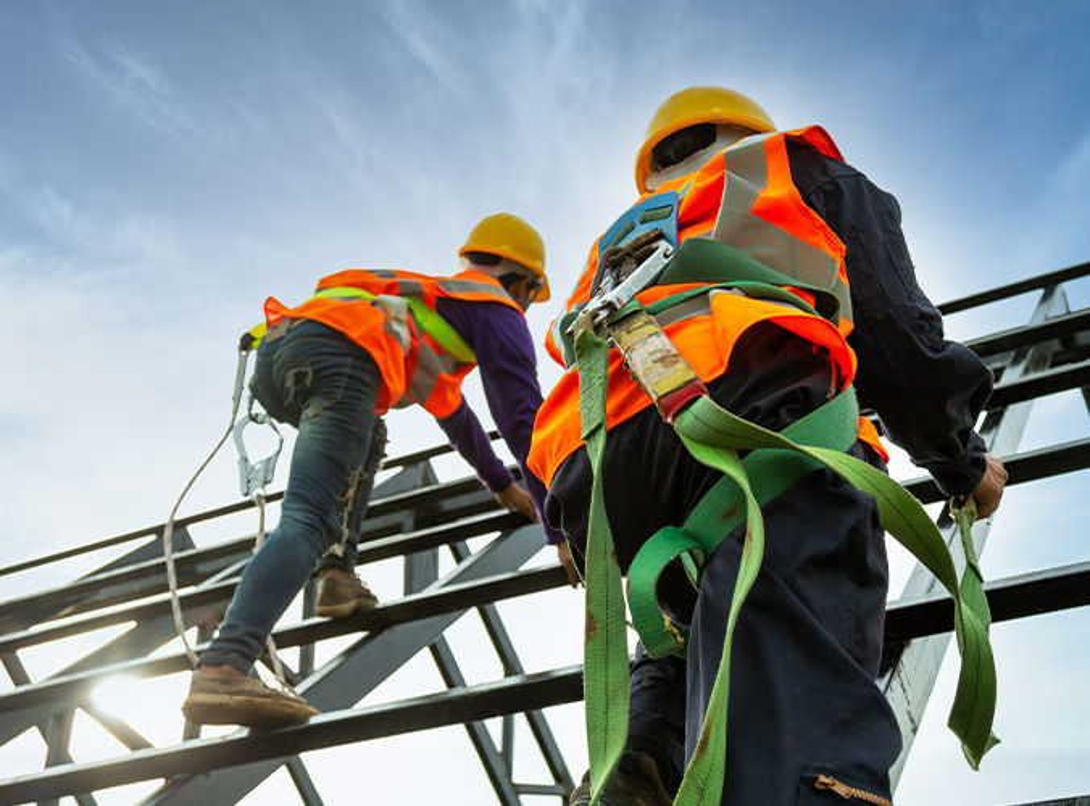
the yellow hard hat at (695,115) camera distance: 2.85 meters
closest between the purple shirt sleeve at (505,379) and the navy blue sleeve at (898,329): The navy blue sleeve
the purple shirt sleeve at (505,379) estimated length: 0.62 meters
